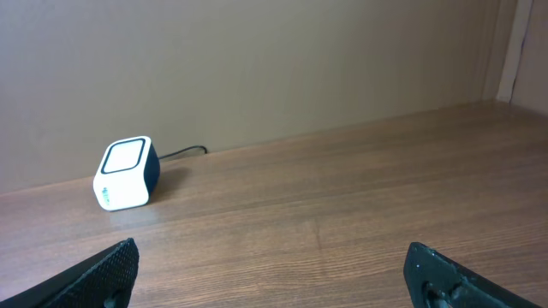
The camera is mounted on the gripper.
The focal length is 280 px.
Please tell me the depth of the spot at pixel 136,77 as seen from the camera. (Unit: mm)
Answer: Approximately 558 mm
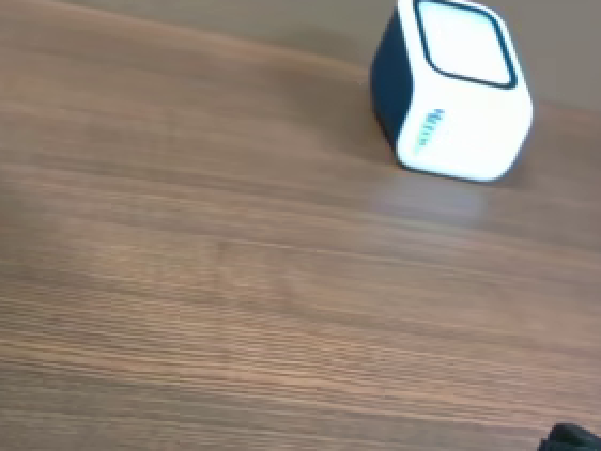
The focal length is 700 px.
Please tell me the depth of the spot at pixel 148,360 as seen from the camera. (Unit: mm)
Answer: Approximately 293 mm
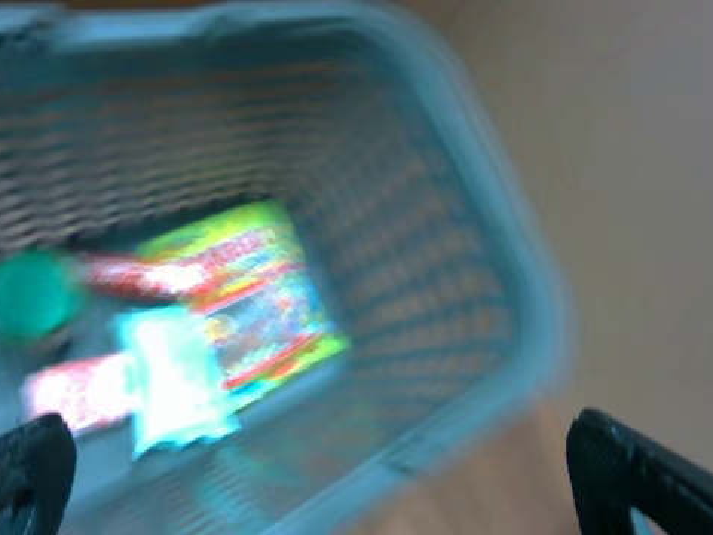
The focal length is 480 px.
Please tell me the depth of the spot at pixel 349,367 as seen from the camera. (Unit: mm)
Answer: Approximately 518 mm
